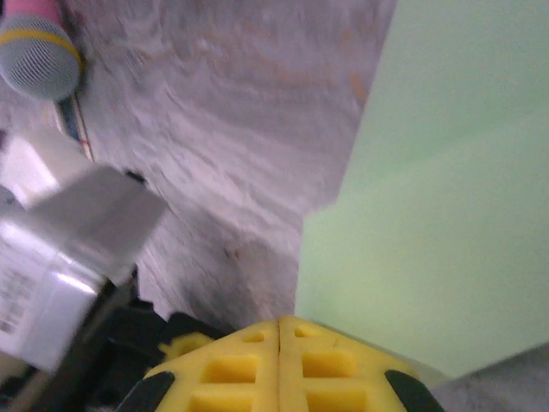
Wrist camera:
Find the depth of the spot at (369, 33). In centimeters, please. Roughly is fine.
roughly 9 centimeters
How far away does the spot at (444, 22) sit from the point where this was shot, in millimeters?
roughly 77 millimeters
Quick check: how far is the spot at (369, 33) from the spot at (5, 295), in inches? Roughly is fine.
roughly 4 inches
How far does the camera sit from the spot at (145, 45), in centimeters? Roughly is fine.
roughly 18 centimeters
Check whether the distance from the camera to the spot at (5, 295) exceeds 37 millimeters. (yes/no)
yes
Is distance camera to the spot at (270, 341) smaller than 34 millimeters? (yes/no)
no
